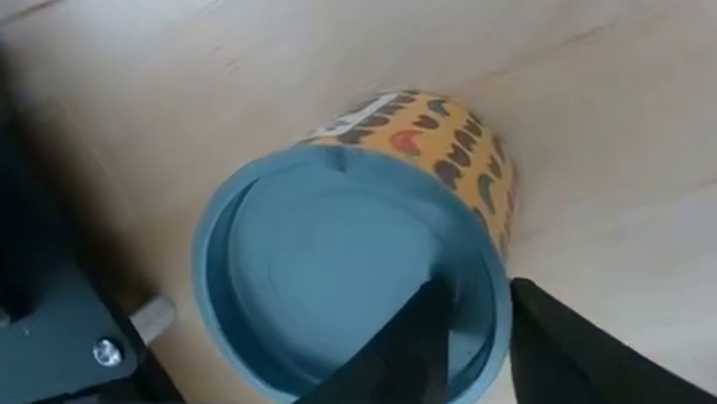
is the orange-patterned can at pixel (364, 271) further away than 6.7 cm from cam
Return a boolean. True
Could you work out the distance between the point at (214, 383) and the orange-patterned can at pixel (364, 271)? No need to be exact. About 12 cm
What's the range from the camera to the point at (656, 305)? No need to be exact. About 14 cm
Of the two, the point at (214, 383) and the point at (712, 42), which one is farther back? The point at (214, 383)
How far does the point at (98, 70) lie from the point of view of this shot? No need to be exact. About 16 cm
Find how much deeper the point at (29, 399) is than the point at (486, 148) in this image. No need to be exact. About 6 cm
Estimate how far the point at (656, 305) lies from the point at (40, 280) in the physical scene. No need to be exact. About 18 cm
